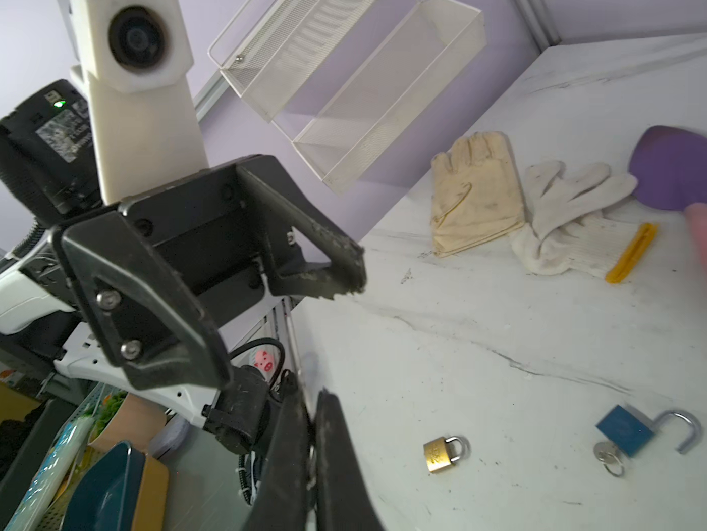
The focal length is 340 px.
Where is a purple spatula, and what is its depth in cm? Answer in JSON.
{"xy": [685, 172], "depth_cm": 33.5}
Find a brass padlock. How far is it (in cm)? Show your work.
Location: (440, 460)
Endpoints: (426, 459), (465, 443)
Size in the image = √((465 − 426)² + (459 − 443)²) = 42 px
Real size ≈ 4.2 cm
Depth = focal length × real size / size in the image = 340 × 4.2 / 42 = 34.0 cm
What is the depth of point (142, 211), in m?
0.141
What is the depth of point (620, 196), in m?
0.363
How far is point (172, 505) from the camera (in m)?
0.610
